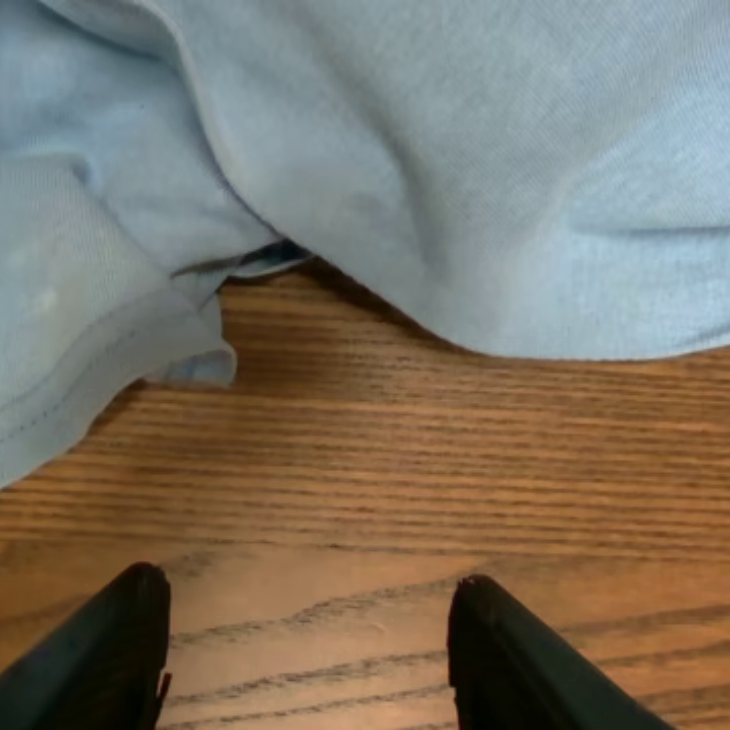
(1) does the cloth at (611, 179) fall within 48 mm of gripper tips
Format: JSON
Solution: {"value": false}
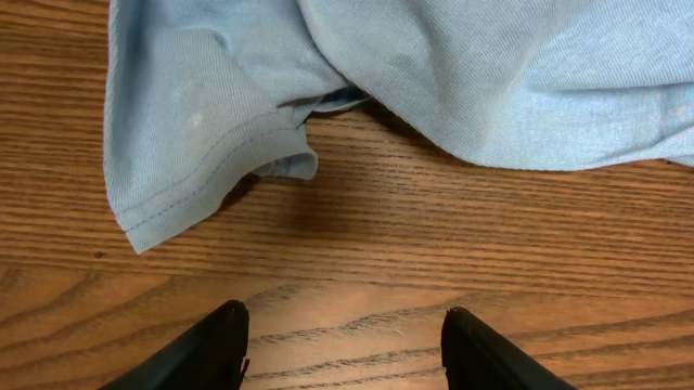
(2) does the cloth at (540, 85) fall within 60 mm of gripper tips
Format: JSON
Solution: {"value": false}
